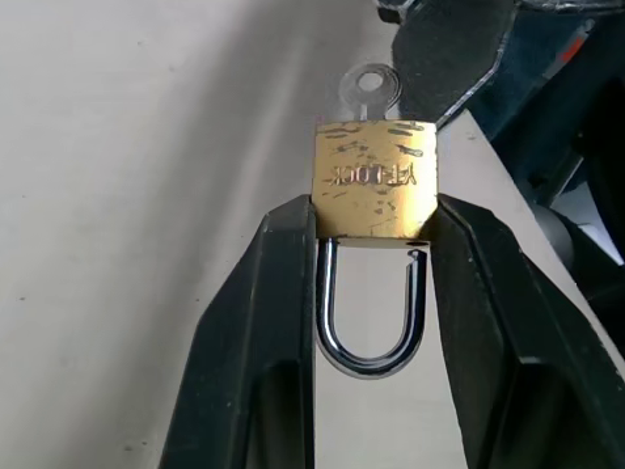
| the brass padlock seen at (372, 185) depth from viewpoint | 9.2 cm. |
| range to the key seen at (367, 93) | 10.6 cm. |
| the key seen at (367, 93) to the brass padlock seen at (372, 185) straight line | 2.3 cm. |
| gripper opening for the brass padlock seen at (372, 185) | 2.2 cm. |
